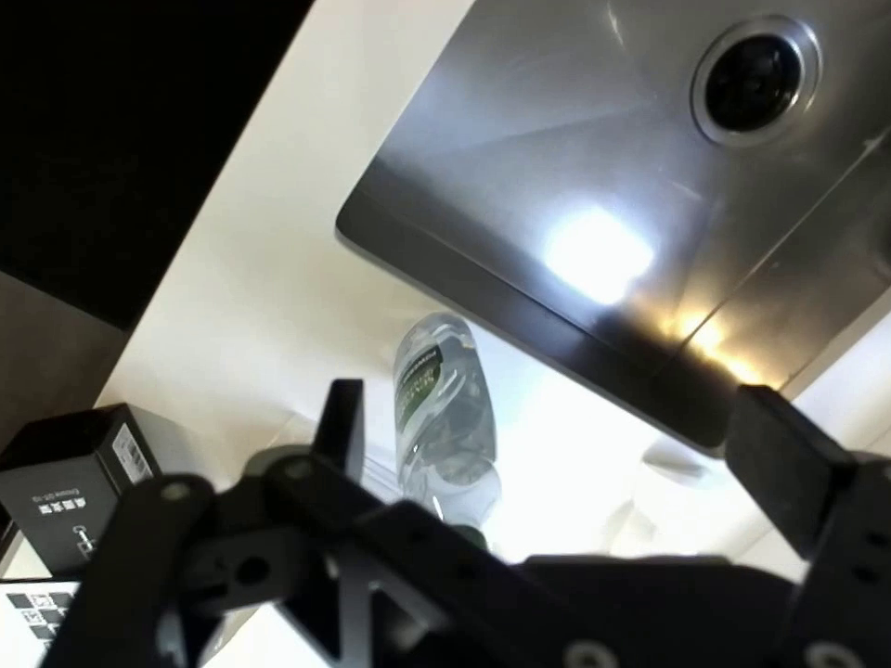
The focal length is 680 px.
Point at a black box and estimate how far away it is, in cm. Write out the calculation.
Pixel: (65, 502)
Edges: (22, 532), (128, 407)
Size in the image = √((128 − 22)² + (532 − 407)²) = 164 px
Real size ≈ 12.0 cm
Depth = focal length × real size / size in the image = 680 × 12.0 / 164 = 49.8 cm
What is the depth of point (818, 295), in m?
0.66
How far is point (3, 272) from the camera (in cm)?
138.0
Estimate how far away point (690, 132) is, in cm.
63.7
